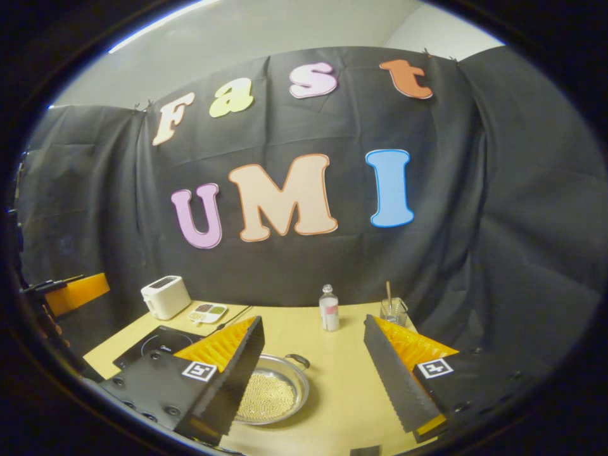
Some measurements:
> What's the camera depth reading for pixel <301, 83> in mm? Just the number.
620
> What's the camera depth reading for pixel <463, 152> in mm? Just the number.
570
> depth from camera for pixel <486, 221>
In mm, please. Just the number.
575
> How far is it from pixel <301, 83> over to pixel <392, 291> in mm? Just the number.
1022
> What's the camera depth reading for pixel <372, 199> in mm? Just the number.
684
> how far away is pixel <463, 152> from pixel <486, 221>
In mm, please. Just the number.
326
